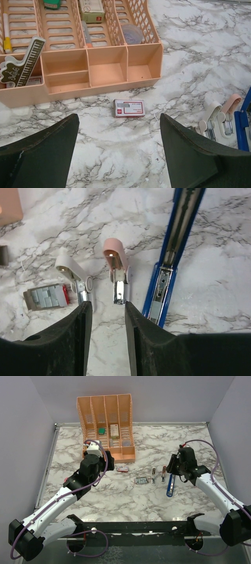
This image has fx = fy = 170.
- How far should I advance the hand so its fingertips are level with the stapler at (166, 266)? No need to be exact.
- 71 mm
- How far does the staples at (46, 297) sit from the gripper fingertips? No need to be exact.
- 185 mm
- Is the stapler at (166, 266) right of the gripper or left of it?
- Right
